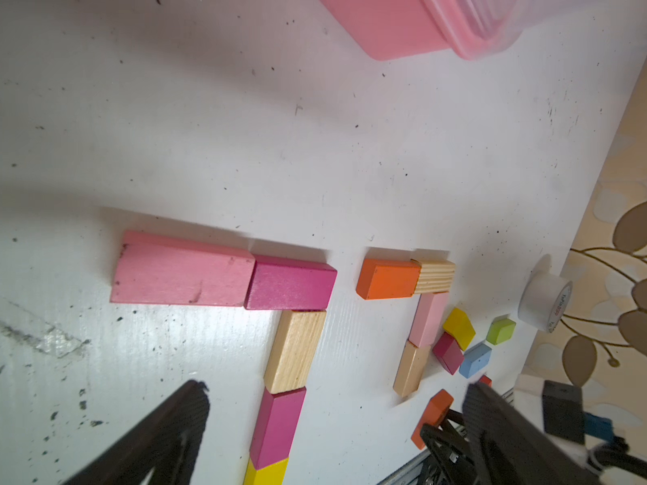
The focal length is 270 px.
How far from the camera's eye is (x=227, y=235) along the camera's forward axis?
0.158 m

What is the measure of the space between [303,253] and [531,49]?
305 mm

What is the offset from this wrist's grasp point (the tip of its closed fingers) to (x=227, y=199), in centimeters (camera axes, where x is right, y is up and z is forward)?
(-5.7, 7.2, 5.6)

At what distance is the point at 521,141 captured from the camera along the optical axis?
30.6cm

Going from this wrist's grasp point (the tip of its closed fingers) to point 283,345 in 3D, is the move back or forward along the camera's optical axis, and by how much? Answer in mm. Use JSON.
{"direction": "forward", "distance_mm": 91}

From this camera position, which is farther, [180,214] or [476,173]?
[476,173]

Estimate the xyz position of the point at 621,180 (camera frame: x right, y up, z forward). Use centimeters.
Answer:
(61.5, 12.1, 52.4)

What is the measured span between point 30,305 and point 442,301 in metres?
0.302

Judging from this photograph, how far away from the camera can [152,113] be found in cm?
12.4

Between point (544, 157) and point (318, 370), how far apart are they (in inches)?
15.29

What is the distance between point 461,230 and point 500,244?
0.350 feet

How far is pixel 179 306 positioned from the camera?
6.10 inches

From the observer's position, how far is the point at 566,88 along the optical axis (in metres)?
0.327

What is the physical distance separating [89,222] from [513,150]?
0.379 metres

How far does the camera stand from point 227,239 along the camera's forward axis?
158mm

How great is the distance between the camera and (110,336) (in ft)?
0.465

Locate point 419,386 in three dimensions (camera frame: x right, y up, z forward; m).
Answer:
(0.124, -0.173, 0.342)

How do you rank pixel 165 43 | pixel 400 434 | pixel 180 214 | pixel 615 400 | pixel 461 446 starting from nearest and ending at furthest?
pixel 165 43 → pixel 180 214 → pixel 461 446 → pixel 400 434 → pixel 615 400

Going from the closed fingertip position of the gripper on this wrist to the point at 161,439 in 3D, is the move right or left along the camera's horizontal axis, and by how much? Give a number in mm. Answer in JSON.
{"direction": "left", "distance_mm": 48}

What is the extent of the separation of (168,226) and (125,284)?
0.031m

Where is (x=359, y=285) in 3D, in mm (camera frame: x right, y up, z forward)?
(31, -33, 224)

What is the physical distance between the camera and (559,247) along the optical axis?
498 mm

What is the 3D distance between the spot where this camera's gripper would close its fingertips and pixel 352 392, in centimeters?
19.6

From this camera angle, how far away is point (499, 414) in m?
0.074

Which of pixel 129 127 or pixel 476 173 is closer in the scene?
pixel 129 127

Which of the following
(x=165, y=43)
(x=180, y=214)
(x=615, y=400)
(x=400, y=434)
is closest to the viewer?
(x=165, y=43)

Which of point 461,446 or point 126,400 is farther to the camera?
point 461,446
